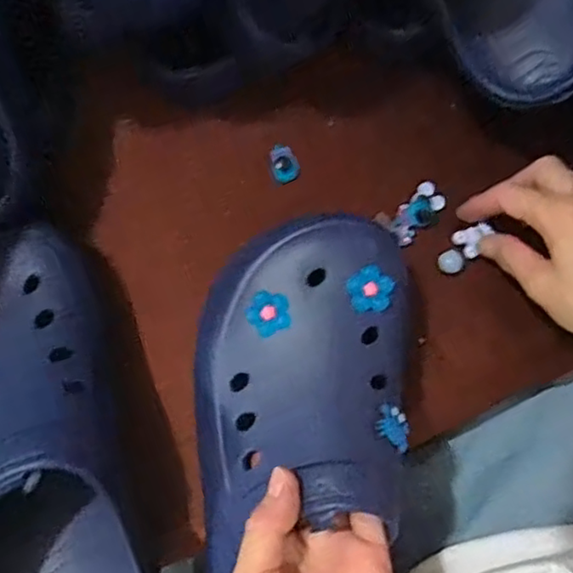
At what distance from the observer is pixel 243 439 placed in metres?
0.340

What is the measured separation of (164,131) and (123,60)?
0.052m

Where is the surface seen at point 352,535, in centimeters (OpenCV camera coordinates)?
(3.2, 12.0, 31.2)

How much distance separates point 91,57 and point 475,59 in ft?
0.797

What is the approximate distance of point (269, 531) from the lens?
28.7 centimetres

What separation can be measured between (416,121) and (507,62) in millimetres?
80

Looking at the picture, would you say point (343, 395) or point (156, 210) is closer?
point (343, 395)

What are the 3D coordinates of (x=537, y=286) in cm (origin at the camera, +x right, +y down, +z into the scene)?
(14.6, 0.0, 37.4)

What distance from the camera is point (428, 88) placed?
1.477 feet

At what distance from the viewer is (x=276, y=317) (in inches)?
13.56

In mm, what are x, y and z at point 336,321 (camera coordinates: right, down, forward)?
(27, 19, 345)

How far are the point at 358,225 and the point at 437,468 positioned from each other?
0.747ft

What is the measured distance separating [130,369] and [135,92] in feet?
0.609

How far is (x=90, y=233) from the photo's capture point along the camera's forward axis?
17.51 inches

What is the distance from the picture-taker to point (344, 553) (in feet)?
1.010

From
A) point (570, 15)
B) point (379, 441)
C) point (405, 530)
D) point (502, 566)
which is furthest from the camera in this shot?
point (405, 530)

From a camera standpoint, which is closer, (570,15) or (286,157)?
(570,15)

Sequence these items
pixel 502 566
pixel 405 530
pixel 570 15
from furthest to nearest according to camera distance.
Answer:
pixel 405 530 > pixel 502 566 > pixel 570 15

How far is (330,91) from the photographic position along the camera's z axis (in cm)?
45.9

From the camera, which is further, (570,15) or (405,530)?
(405,530)

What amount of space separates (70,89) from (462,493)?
40.2 centimetres

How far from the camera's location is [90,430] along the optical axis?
1.155ft

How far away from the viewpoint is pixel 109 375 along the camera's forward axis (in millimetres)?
380
